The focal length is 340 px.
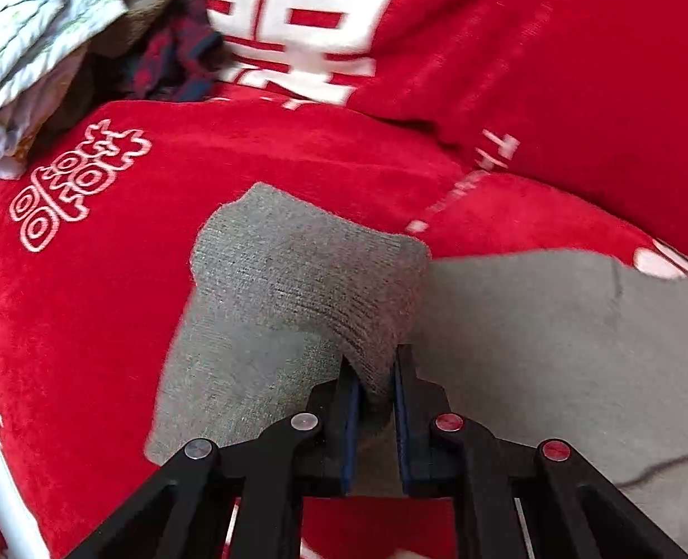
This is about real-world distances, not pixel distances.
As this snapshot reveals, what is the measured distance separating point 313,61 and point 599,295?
0.351 meters

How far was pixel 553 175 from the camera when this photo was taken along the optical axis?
25.7 cm

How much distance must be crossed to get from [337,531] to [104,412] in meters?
0.146

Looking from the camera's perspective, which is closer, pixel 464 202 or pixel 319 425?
pixel 319 425

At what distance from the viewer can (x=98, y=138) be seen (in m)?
0.298

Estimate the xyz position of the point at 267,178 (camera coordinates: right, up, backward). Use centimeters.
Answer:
(-5.9, 7.6, -25.0)

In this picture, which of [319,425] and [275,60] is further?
[275,60]

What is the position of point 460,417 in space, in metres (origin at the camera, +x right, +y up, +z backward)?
(0.028, -0.034, -0.076)

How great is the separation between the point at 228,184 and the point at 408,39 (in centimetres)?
20.0

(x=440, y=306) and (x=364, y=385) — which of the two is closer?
(x=364, y=385)

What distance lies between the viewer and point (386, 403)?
0.350ft

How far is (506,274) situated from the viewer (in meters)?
0.188

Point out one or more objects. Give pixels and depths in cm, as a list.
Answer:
- ribbed sleeve cuff [314,269]: 11.5 cm

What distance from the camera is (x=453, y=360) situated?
0.159m

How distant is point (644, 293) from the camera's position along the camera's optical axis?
6.74 inches

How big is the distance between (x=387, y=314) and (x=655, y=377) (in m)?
0.176

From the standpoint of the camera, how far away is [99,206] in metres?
0.240

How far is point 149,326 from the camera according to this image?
0.188m
